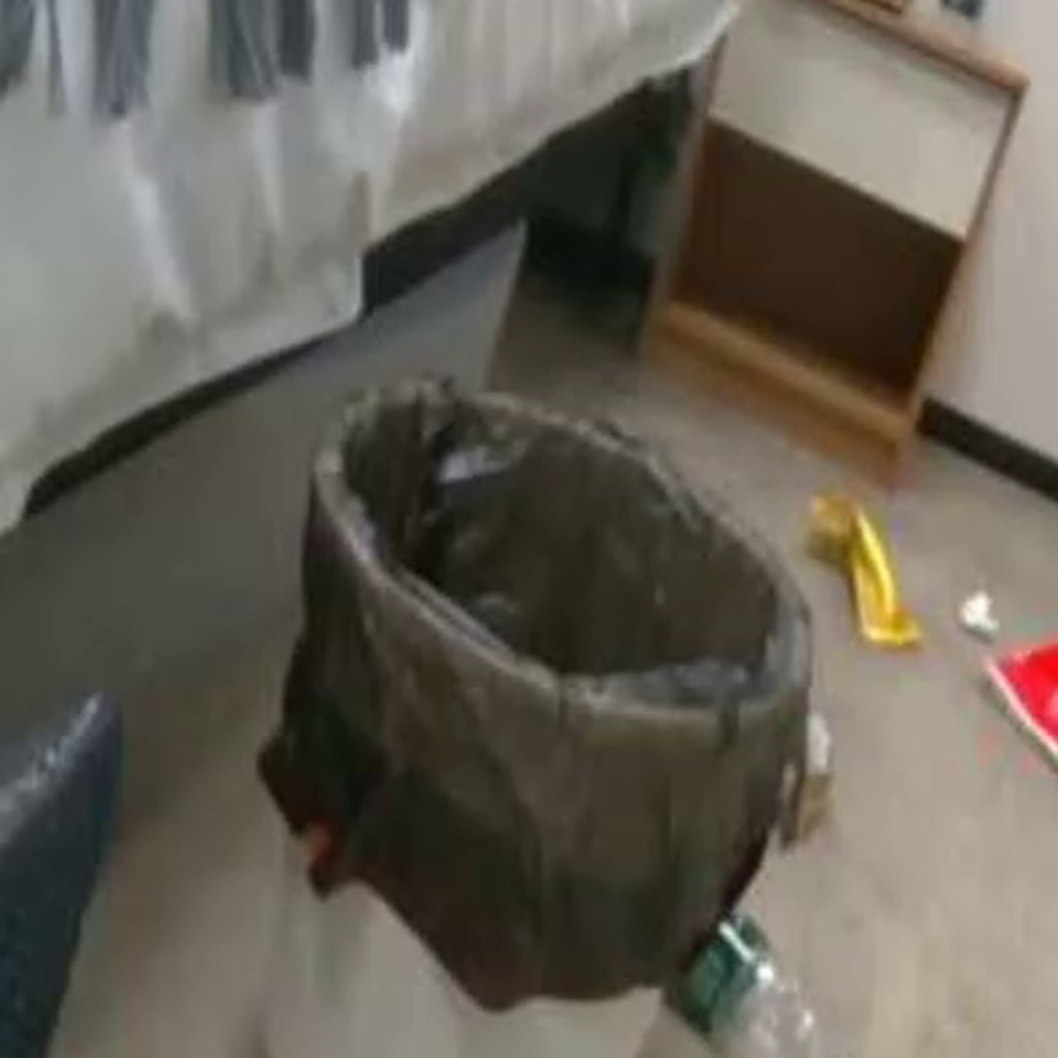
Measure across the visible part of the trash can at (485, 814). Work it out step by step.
Real size ≈ 23.4 cm
Opposite edges: (264, 776), (756, 862)
Size in pixels = √((756 - 264)² + (862 - 776)²) = 499 px
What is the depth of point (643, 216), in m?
1.975
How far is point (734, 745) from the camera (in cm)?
55.5
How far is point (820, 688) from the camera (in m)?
1.280
